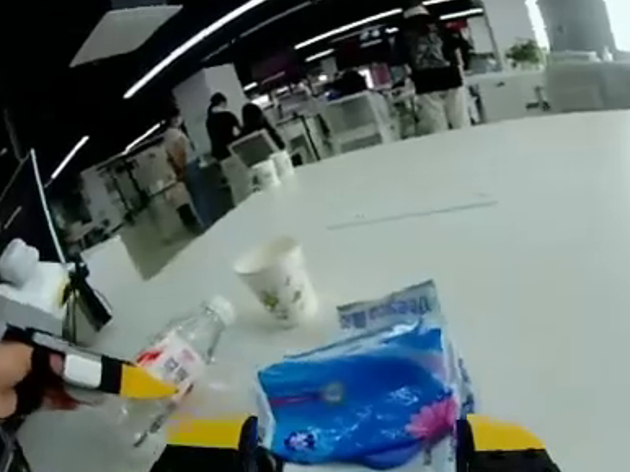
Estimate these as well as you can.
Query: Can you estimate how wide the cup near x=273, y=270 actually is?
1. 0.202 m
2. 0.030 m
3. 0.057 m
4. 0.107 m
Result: 3
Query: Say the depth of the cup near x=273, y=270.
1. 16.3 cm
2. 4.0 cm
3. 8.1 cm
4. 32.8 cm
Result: 4
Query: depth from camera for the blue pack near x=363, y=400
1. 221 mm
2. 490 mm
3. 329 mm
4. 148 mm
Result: 1
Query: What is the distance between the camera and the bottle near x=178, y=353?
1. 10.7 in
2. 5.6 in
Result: 1
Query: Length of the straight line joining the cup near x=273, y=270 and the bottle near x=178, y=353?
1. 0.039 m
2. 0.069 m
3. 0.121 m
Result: 3
